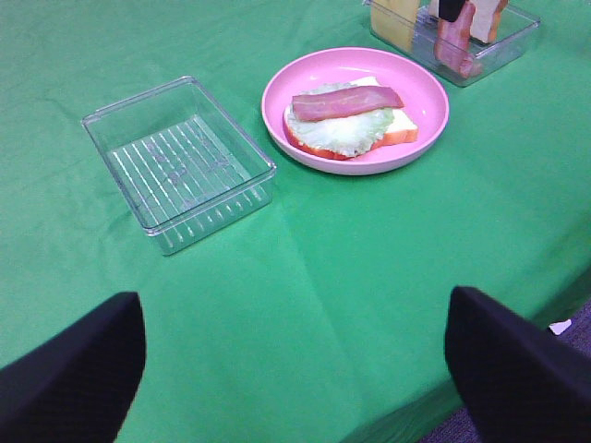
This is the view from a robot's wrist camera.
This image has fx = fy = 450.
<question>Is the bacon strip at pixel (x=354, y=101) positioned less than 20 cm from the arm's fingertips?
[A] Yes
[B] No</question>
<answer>[B] No</answer>
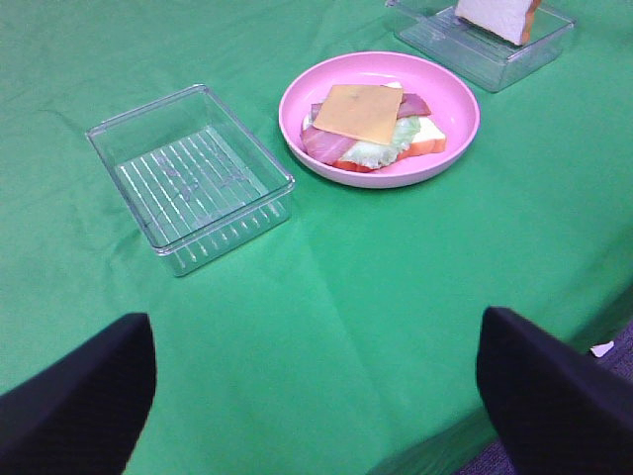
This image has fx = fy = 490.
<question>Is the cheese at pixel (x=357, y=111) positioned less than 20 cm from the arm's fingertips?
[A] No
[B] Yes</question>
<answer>[A] No</answer>
